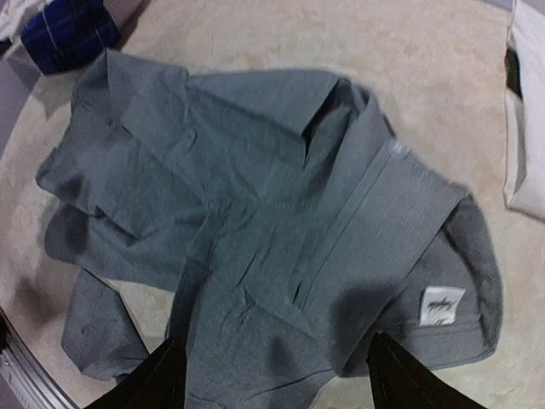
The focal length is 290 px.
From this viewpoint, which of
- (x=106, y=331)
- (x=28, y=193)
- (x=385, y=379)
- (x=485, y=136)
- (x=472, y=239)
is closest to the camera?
(x=385, y=379)

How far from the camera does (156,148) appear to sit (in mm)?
268

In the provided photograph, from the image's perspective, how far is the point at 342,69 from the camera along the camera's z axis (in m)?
0.276

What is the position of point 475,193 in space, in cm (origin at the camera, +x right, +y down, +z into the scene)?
(18.0, -0.9, 21.6)

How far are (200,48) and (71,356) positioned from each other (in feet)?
1.395

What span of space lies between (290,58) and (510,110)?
0.807 ft

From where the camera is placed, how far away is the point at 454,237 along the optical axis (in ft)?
0.610

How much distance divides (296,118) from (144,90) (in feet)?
0.612

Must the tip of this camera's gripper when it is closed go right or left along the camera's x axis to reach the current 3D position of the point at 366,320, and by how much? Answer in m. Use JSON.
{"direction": "right", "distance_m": 0.045}

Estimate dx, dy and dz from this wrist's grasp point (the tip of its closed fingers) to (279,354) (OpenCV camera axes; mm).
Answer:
(4, 74, 127)

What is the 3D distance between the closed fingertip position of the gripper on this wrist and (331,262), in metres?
0.068

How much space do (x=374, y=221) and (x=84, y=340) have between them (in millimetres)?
333

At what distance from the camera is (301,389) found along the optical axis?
214mm

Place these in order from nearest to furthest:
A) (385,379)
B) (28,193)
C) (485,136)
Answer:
1. (385,379)
2. (485,136)
3. (28,193)

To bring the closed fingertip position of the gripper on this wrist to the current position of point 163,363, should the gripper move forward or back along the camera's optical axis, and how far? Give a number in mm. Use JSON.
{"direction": "back", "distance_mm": 19}

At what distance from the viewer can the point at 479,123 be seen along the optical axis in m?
0.228

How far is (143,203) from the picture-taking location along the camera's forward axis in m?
0.279

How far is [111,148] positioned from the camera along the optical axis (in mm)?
310

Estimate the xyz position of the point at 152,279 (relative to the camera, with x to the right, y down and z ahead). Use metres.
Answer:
(-0.123, 0.076, 0.270)

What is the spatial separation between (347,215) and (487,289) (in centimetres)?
14.0

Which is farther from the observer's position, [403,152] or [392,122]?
[392,122]

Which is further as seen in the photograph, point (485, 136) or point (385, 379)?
point (485, 136)

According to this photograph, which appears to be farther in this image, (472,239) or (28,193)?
(28,193)

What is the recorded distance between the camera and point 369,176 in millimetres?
152

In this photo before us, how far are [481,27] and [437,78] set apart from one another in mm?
122

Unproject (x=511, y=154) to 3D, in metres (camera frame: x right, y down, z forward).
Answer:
(0.228, -0.047, 0.211)

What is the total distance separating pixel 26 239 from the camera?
1.155 ft
